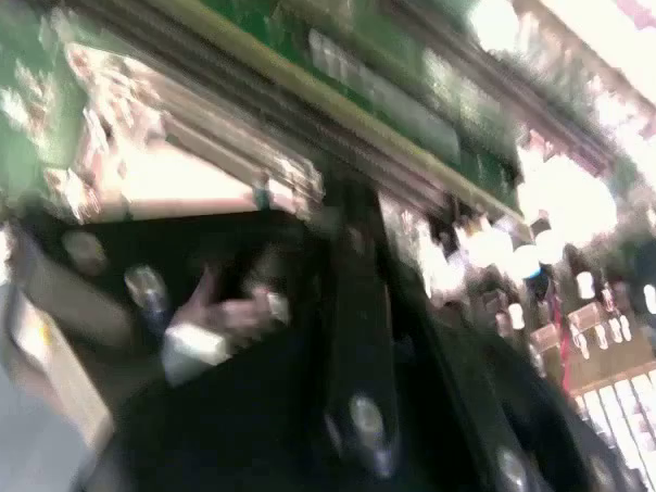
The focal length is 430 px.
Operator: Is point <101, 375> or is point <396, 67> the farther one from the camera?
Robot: point <396, 67>
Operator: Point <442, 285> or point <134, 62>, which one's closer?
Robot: point <134, 62>
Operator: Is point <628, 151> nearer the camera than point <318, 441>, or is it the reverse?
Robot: point <318, 441>
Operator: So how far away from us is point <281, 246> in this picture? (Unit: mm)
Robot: 108
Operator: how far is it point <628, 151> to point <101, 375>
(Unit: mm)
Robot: 155
